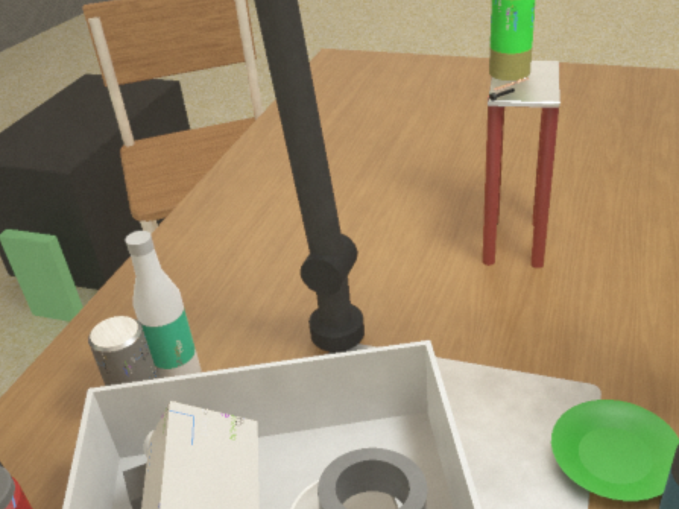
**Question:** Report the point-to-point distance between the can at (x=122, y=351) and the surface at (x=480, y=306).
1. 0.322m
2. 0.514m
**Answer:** 2

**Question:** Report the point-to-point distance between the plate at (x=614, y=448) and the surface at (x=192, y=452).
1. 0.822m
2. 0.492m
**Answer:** 2

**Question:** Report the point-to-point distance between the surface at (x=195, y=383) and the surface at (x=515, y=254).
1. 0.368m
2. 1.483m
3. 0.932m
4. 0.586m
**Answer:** 4

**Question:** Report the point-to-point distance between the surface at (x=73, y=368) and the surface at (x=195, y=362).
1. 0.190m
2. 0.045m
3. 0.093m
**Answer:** 1

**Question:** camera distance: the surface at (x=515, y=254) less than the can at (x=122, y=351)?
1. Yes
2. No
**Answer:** 2

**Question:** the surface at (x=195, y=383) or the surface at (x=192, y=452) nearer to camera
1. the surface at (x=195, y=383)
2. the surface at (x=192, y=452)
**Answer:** 2

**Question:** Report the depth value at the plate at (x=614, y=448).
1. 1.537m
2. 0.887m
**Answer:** 2

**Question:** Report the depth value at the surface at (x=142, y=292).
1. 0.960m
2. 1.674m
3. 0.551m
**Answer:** 1

